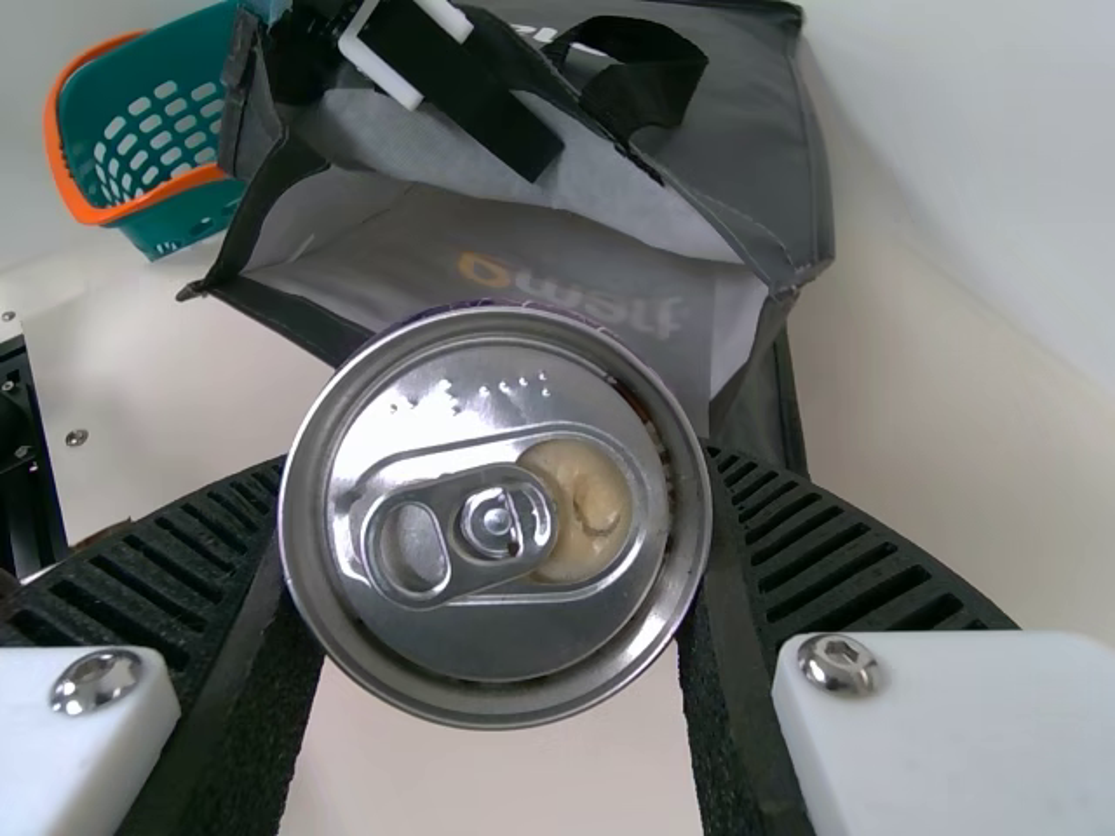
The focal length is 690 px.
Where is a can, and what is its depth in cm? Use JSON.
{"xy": [497, 497], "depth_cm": 8.6}
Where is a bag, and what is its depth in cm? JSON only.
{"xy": [617, 169], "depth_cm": 29.8}
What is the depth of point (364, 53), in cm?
24.2
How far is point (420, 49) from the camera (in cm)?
24.6
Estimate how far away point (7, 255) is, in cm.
57.5
